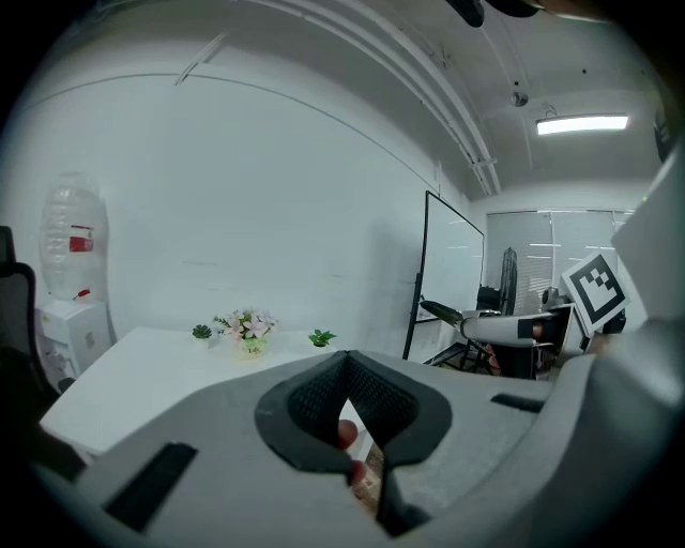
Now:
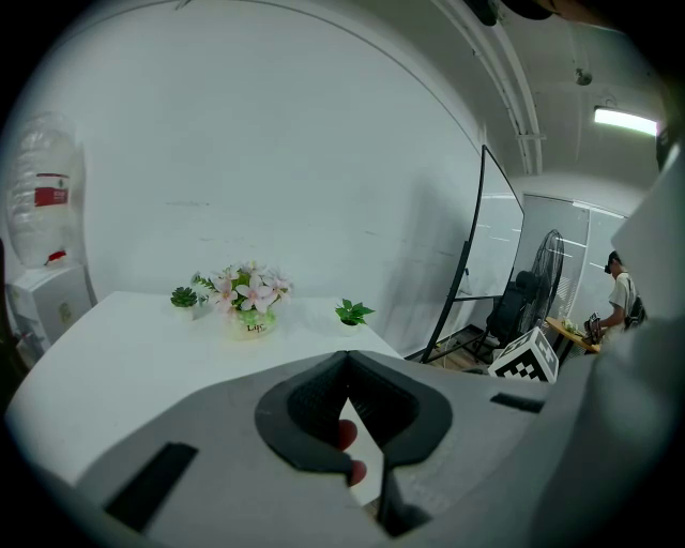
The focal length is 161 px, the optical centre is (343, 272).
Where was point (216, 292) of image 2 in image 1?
[229, 327]
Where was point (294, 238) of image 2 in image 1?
[279, 286]
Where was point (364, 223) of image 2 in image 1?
[332, 269]
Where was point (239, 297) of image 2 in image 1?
[244, 329]
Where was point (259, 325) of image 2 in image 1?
[257, 349]
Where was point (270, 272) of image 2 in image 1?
[263, 313]
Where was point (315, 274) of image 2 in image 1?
[296, 312]
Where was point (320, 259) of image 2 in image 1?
[299, 300]
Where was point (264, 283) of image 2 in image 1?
[260, 320]
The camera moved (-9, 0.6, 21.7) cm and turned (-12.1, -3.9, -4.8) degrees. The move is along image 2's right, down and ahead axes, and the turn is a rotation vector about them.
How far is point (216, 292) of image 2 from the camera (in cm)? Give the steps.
Same point in image 1: (229, 327)
Lens distortion: too large to triangulate
Depth ≈ 28.5 cm
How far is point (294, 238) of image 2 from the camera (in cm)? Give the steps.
Same point in image 1: (279, 286)
Lens distortion: small
Corrected for the turn = (279, 286) rotated by (12.1, 3.9, 4.8) degrees = (291, 247)
Shift in y = 247 − 238 = 9 px, too small to triangulate
Depth ≈ 60.5 cm
